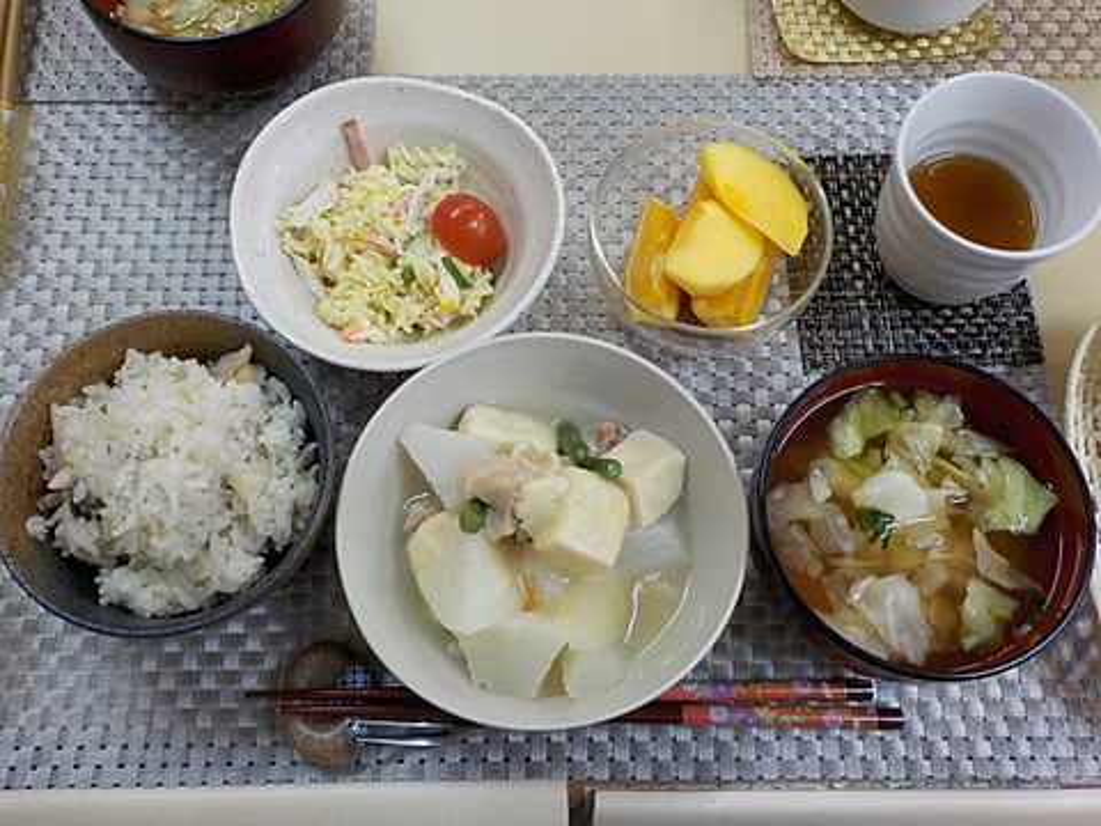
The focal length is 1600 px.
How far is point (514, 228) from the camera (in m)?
0.60
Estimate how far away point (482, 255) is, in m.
0.60
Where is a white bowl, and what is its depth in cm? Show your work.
Position in the image: (553, 393)
Edges: (342, 572), (732, 457)
Apparent size = √((732 − 342)² + (572 − 457)²) = 407 px
Actual size ≈ 13.7 cm
Depth = focal length × actual size / apparent size = 1600 × 13.7 / 407 = 53.9 cm
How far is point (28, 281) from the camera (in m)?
0.62
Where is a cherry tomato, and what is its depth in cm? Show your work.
Position in the image: (469, 228)
Edges: (439, 203), (496, 255)
Apparent size = √((496 − 439)² + (255 − 203)²) = 77 px
Actual size ≈ 2.9 cm
Depth = focal length × actual size / apparent size = 1600 × 2.9 / 77 = 60.3 cm
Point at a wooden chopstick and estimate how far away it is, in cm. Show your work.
Position in the image: (664, 712)
Edges: (246, 694), (902, 717)
Apparent size = √((902 − 246)² + (717 − 694)²) = 656 px
Actual size ≈ 22.3 cm
Depth = focal length × actual size / apparent size = 1600 × 22.3 / 656 = 54.4 cm
